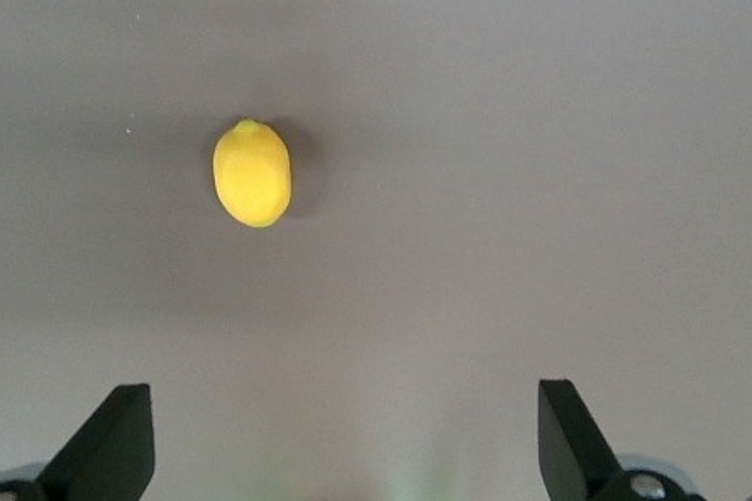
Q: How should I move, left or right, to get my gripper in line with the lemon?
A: left
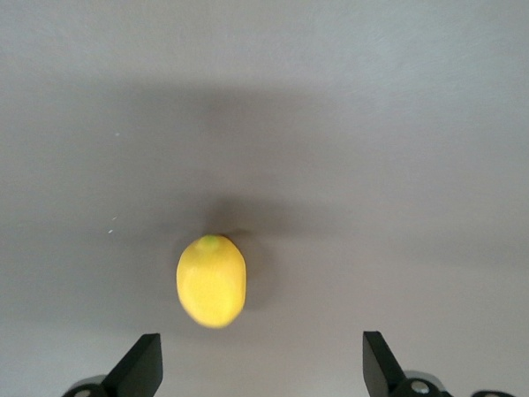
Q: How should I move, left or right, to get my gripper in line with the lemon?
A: left
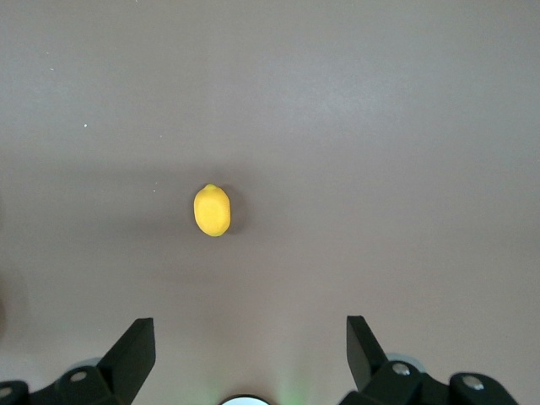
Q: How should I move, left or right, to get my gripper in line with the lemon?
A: left
